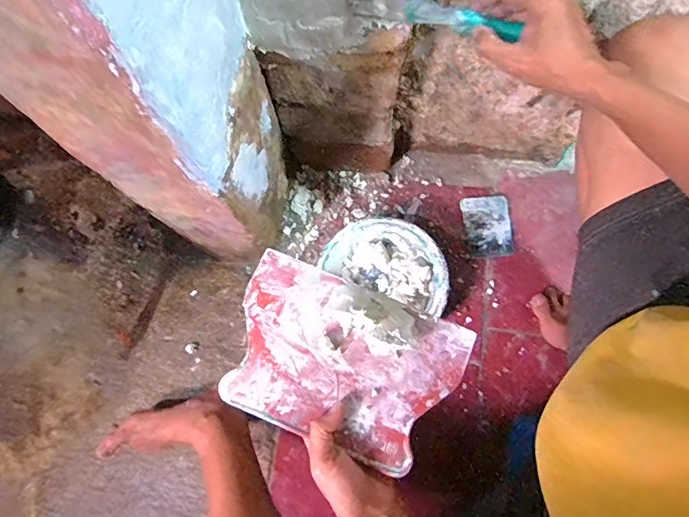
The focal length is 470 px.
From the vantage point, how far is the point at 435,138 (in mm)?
773

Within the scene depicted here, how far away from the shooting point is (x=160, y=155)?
42.8 cm

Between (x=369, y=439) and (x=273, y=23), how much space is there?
0.425 meters

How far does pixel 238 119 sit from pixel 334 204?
0.307 meters

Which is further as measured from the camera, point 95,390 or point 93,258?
point 93,258

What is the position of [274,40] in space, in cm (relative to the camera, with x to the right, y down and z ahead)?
(-7.8, -24.2, 51.7)

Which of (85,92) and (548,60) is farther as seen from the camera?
(548,60)

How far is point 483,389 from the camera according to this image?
0.719m

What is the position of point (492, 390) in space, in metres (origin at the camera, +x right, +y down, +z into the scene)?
(0.229, 0.204, 0.719)

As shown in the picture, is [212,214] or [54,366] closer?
[212,214]

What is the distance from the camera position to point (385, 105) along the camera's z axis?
2.049ft

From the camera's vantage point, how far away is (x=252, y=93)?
0.557m

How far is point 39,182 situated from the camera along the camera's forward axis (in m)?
0.894

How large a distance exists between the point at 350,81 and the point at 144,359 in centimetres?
54.8

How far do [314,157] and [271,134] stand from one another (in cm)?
14.9

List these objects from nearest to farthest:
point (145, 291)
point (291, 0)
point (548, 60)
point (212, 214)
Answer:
1. point (548, 60)
2. point (291, 0)
3. point (212, 214)
4. point (145, 291)

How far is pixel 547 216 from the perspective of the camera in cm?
78.6

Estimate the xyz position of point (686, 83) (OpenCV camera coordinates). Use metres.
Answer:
(0.327, -0.167, 0.444)

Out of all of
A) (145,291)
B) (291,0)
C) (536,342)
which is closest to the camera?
(291,0)

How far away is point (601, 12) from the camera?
0.487m

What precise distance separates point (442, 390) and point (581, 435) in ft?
0.379

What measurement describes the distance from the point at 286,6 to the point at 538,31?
0.791 ft

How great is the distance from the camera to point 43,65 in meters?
0.310
